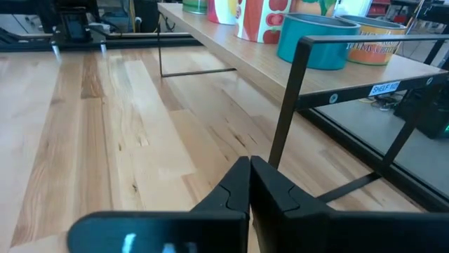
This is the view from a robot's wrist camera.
Depth estimate for the small teal can located at x=303, y=24, please.
17.2 cm
What direction, left or right, puts the gripper in line with the small teal can located at x=303, y=24?
Right
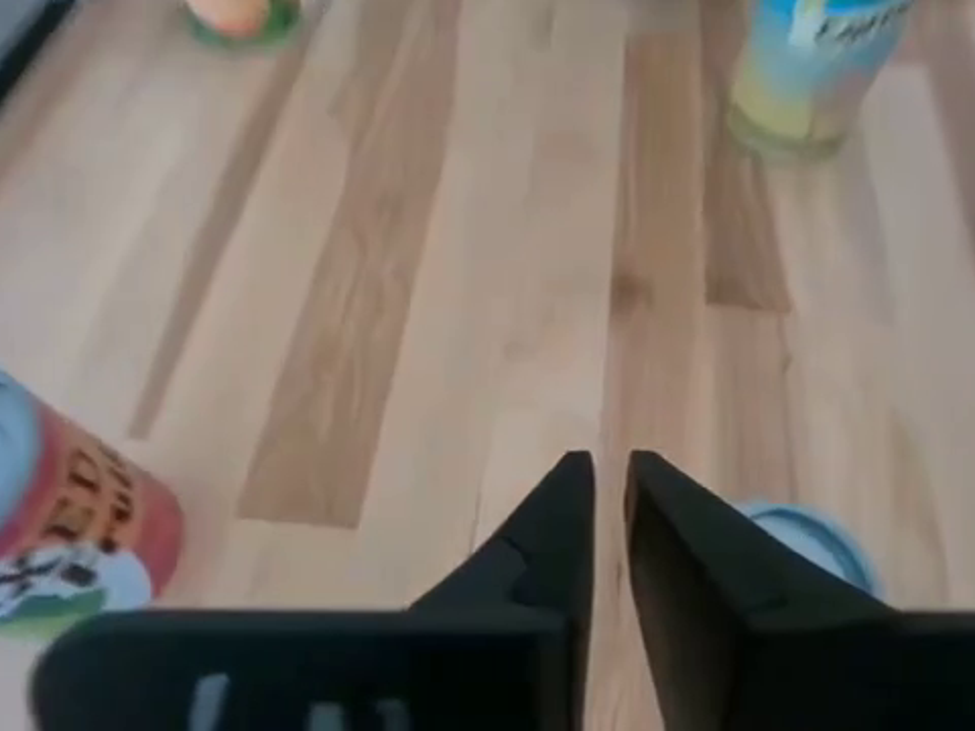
Depth estimate for the can located at x=37, y=528, please.
16.6 cm
What direction, left or right, puts the gripper in line with the can located at x=37, y=528?
Left
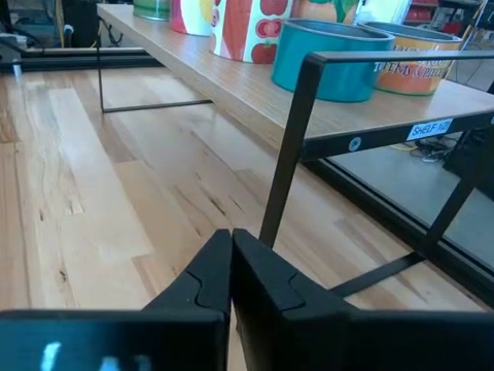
Depth estimate for the green-labelled can located at x=157, y=14, please.
36.3 cm
What direction, left or right, puts the gripper in line with the green-labelled can located at x=157, y=14?
Left
